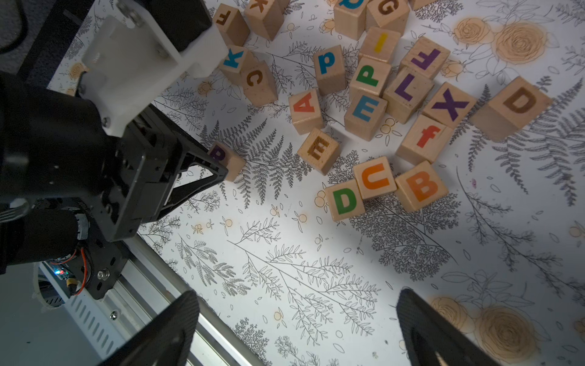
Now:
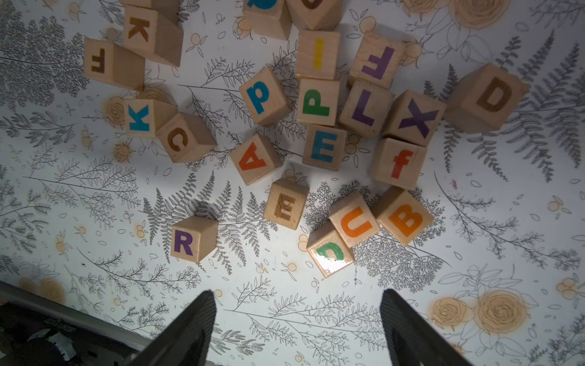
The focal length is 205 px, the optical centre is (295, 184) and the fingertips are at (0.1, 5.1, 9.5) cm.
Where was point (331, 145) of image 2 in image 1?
[372, 108]
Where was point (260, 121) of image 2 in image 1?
[321, 80]
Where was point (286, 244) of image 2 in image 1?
[304, 195]
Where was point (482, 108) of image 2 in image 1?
[508, 108]
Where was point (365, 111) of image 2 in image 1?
[407, 89]
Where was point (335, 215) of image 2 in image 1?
[359, 165]
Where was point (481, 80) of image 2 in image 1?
[509, 87]
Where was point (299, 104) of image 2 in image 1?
[355, 74]
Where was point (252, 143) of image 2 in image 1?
[308, 93]
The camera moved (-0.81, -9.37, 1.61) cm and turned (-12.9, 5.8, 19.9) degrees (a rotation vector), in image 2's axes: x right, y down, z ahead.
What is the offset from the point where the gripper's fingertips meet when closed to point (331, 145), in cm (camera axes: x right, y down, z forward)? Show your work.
Same point in image 1: (372, 108)
Lens distortion: small
Corrected for the turn = (372, 108) rotated by (12.9, -5.8, -19.9) degrees = (316, 32)
Shift in y = 32 − 145 = -113 px
Pixels from centre = 32 − 184 = -152 px
Depth = (focal length × move down − pixels from centre × move ahead) / shift = (205 × (-9.37) − (-152) × 1.61) / (-113) = (-1920.85 − (-244.72)) / (-113) = -1676.13 / (-113) = 14.8 cm
Right of the camera ≈ 2.6 cm
Down from the camera ≈ -2.6 cm
Offset = (right, down, depth) − fingertips = (2.6, -2.6, 14.8) − (0.1, 5.1, 9.5) = (2.5, -7.7, 5.3) cm
Between the fingers? no
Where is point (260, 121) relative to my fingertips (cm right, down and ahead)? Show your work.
Same point in image 1: (321, 80)
Lens distortion: small
Corrected for the turn = (321, 80) rotated by (12.9, -5.8, -19.9) degrees = (251, 14)
Shift in y = 14 − 121 = -107 px
Pixels from centre = 14 − 184 = -170 px
Depth = (focal length × move down − pixels from centre × move ahead) / shift = (205 × (-9.37) − (-170) × 1.61) / (-107) = (-1920.85 − (-273.7)) / (-107) = -1647.15 / (-107) = 15.4 cm
Right of the camera ≈ -2.6 cm
Down from the camera ≈ -4.4 cm
Offset = (right, down, depth) − fingertips = (-2.6, -4.4, 15.4) − (0.1, 5.1, 9.5) = (-2.7, -9.5, 5.9) cm
Between the fingers? no
